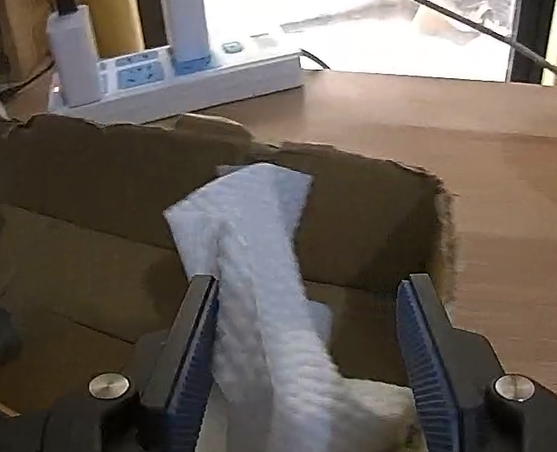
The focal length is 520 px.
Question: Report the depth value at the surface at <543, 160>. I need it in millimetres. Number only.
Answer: 289

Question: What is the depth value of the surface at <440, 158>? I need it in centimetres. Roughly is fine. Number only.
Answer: 30

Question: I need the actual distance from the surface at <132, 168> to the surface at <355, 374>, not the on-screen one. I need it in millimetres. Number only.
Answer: 129

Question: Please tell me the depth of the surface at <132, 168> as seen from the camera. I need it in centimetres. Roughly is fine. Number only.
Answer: 23

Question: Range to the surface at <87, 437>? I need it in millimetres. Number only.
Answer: 72

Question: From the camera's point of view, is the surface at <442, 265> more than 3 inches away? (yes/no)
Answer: yes

